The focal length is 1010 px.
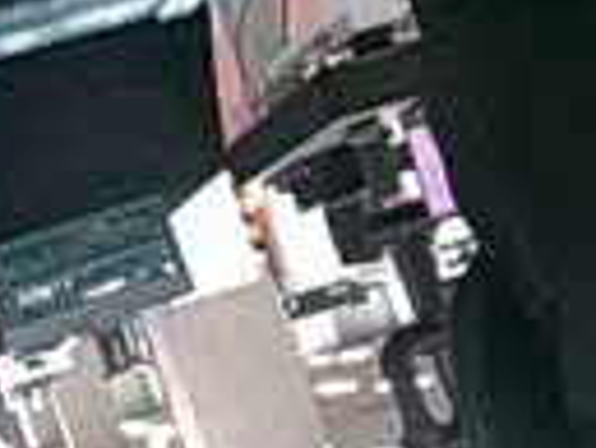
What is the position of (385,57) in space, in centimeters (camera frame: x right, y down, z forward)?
(13.9, -29.3, 190.1)

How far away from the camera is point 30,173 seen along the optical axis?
2.353 meters

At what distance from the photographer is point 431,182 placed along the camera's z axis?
82.33 inches

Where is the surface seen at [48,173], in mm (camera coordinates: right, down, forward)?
(-599, -126, 2371)

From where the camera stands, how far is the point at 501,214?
0.987 meters

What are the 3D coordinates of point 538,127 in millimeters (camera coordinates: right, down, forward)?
(192, -80, 933)

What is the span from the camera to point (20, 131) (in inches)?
91.93

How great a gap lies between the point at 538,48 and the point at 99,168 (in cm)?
163.7

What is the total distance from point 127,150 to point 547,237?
5.352 ft

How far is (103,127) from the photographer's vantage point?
2415mm

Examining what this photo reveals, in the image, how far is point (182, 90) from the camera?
248.9cm

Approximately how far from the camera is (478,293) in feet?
3.435

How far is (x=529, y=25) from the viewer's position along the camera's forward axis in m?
0.933

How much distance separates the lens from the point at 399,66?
190.3 centimetres
